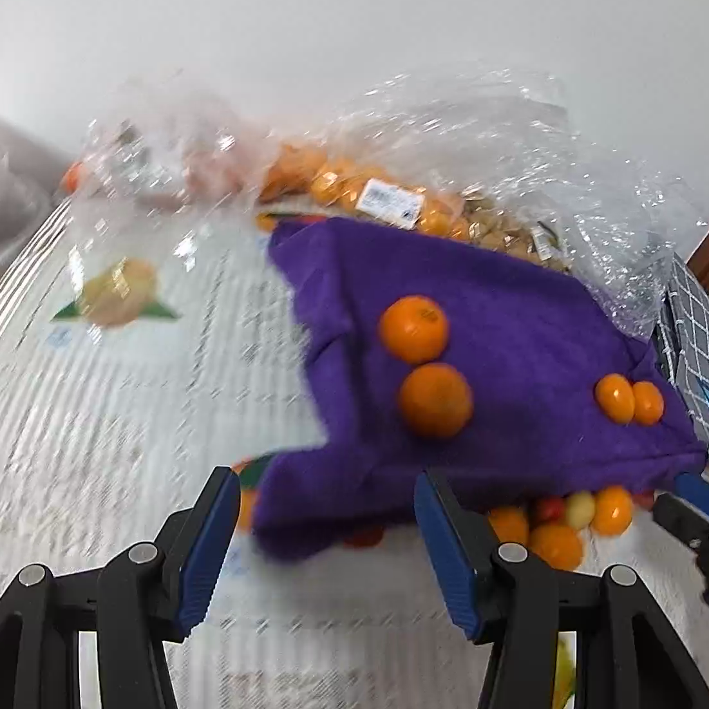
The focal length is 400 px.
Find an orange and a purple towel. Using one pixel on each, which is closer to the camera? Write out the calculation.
Orange: pixel (435, 397), depth ~ 19.8 cm
Purple towel: pixel (532, 342), depth ~ 29.6 cm
Depths: 19.8 < 29.6
Closer to the camera: orange
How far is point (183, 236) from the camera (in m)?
0.268
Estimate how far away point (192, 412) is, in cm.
19.8
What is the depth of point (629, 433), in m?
0.254
